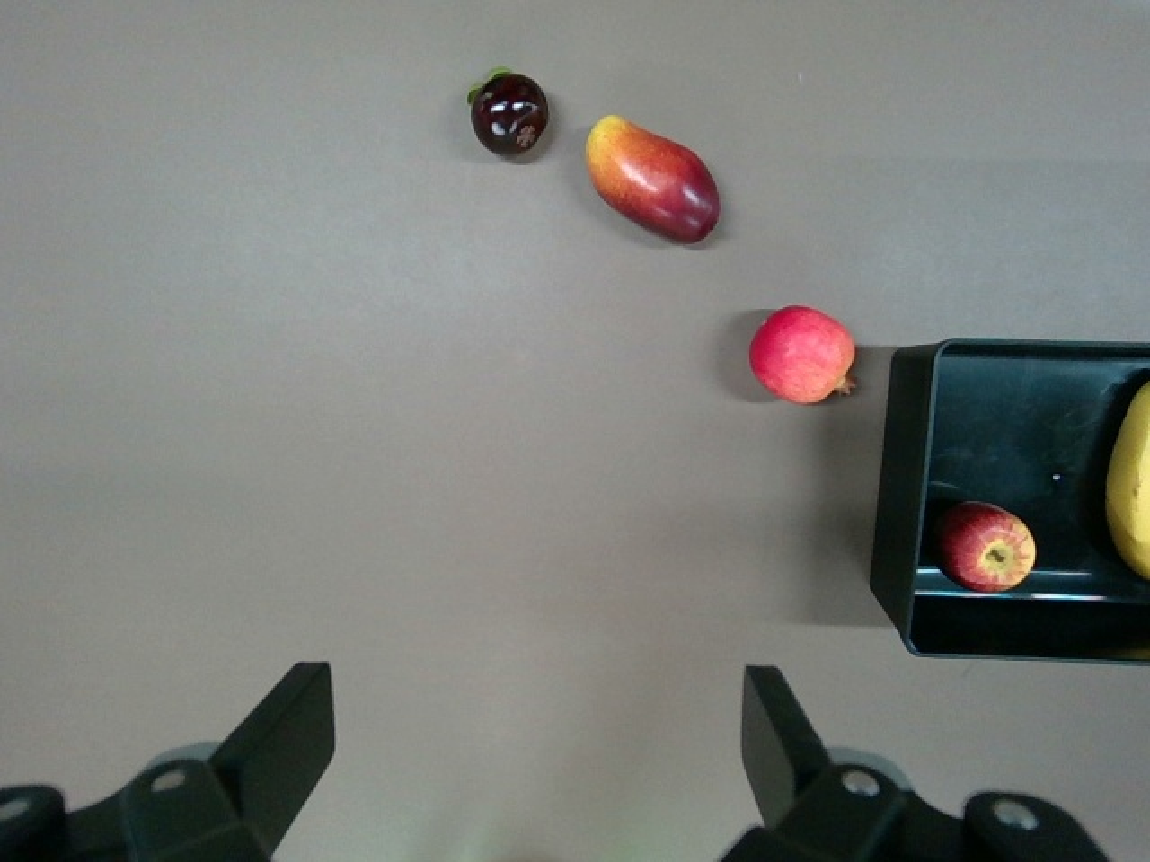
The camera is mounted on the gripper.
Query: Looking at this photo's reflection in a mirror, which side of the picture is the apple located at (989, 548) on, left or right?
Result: left
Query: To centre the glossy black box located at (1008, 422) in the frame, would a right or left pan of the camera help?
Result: right
